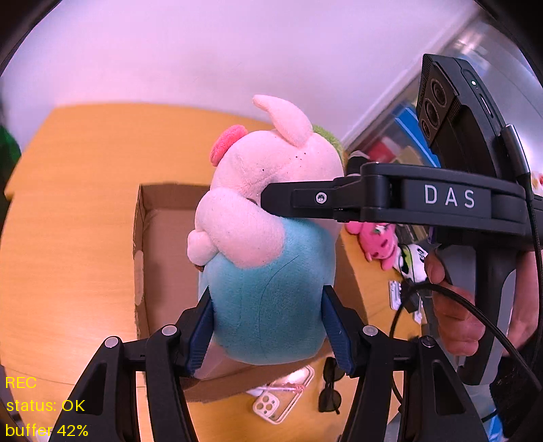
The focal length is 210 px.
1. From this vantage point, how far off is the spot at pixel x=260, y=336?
99 millimeters
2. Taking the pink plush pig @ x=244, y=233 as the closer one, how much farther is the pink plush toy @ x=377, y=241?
528 millimeters
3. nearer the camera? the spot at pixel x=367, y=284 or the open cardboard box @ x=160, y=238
the open cardboard box @ x=160, y=238
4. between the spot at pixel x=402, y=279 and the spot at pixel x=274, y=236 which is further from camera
the spot at pixel x=402, y=279
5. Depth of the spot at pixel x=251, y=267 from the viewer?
100 millimeters
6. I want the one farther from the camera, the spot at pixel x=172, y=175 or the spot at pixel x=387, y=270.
the spot at pixel x=387, y=270
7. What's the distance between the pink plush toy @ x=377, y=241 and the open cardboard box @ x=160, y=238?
627 millimeters
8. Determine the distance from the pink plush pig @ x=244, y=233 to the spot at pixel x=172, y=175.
448 millimeters
